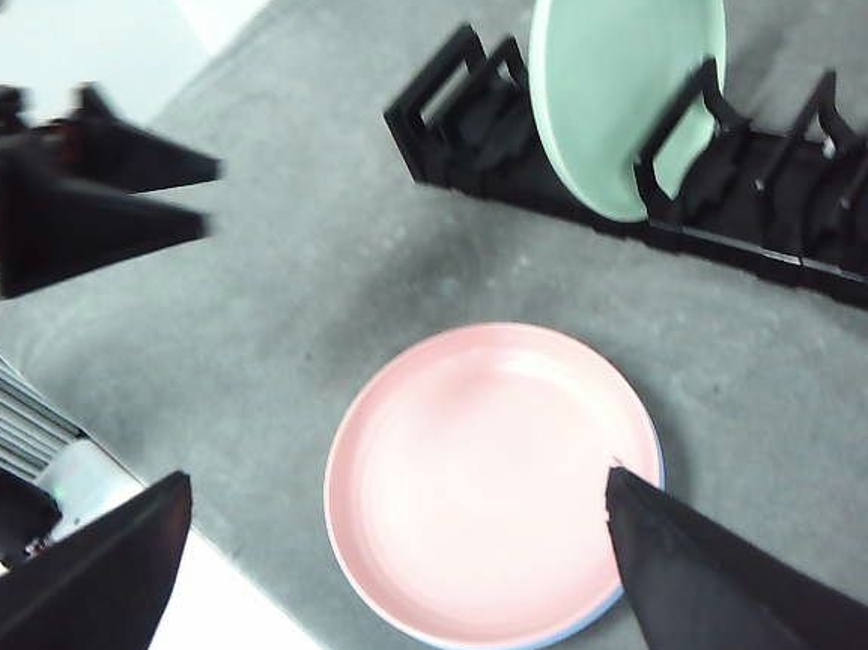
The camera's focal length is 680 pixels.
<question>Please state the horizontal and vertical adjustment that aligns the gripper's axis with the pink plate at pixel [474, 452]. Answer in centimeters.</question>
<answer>right: 4.9 centimeters and down: 16.2 centimeters</answer>
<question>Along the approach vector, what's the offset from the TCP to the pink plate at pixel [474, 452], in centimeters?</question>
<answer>27.8 centimeters</answer>
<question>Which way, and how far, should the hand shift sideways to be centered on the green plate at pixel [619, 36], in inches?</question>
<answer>right: 5.7 inches</answer>
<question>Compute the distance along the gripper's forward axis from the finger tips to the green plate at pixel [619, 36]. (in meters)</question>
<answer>0.383 meters</answer>
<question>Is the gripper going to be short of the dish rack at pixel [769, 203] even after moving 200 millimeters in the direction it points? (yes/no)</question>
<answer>yes</answer>
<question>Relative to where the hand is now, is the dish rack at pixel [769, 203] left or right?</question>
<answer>right</answer>
